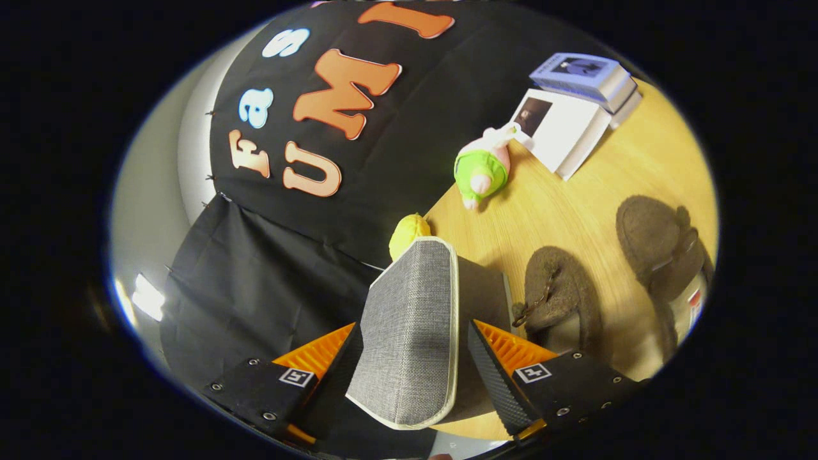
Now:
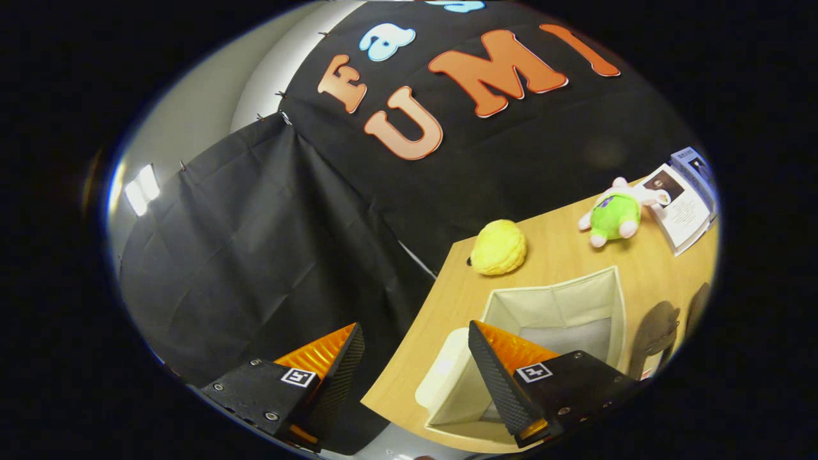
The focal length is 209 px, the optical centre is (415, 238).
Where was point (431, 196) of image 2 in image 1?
[360, 217]
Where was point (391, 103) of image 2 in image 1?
[289, 159]
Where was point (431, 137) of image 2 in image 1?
[332, 172]
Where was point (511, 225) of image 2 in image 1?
[410, 219]
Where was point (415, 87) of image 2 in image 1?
[296, 139]
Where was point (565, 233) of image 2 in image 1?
[459, 205]
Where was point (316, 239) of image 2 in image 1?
[293, 285]
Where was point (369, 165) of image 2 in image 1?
[304, 211]
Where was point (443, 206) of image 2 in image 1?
[374, 220]
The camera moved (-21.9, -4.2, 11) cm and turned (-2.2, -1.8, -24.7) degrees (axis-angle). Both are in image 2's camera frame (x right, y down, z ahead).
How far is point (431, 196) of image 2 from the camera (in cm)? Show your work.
Match in image 1: (360, 217)
Lens distortion: small
Corrected for the turn = (360, 217) rotated by (2.2, 1.8, 24.7) degrees = (382, 190)
Shift in x = 382 − 431 = -49 px
Pixels from centre = 382 − 415 = -33 px
Depth = (focal length × move right − pixels from centre × move ahead) ÷ shift = (209 × (-21.9) − (-33) × 11) ÷ (-49) = (-4577.1 − (-363)) ÷ (-49) = -4214.1 ÷ (-49) = 86.0 cm
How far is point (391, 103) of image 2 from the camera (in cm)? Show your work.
Match in image 1: (289, 159)
Lens distortion: too large to triangulate
Estimated depth ≈ 62.2 cm
